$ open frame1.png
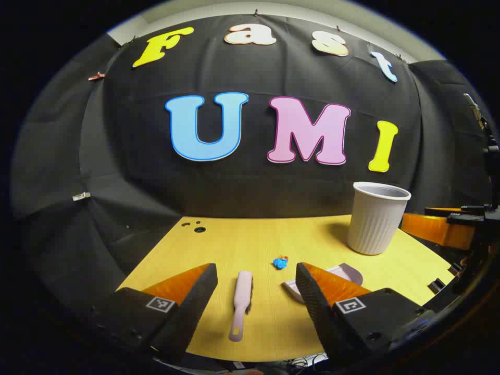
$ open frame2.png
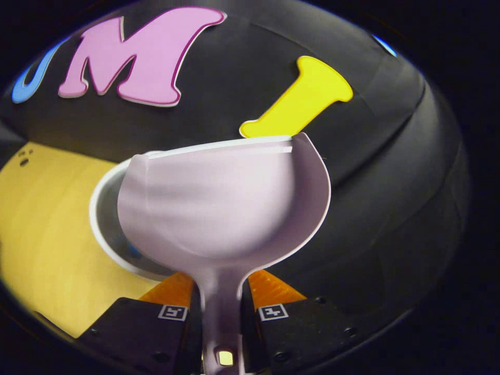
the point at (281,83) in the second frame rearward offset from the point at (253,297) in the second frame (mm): 172
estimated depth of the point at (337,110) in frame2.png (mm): 293
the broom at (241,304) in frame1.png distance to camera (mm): 270
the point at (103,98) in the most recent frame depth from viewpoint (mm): 206
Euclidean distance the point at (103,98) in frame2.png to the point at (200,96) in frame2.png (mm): 235
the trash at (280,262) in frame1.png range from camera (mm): 430
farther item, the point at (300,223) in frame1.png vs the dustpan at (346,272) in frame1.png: point at (300,223) in frame1.png
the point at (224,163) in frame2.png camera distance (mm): 169
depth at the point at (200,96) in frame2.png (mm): 269
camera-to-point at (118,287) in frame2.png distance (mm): 220
